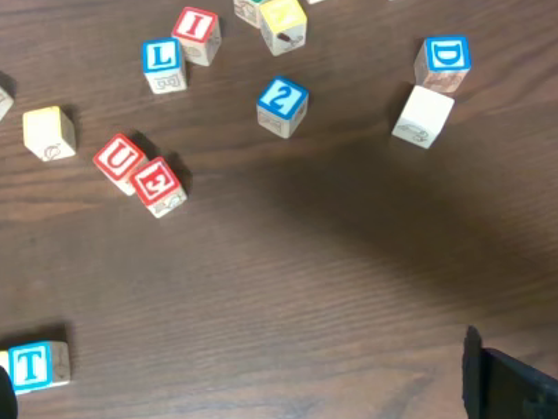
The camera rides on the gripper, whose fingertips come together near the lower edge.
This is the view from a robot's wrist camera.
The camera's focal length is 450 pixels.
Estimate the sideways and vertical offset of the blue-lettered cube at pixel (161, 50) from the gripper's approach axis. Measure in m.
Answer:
0.059 meters to the left, 0.060 meters up
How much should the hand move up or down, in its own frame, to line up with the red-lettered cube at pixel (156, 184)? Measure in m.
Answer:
0.029 meters down
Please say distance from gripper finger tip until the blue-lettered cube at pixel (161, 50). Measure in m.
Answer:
approx. 0.329 meters
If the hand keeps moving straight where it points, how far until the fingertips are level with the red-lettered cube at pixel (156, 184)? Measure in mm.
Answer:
approx. 245 millimeters
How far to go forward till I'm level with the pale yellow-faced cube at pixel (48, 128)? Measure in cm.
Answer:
approx. 28.2 centimeters
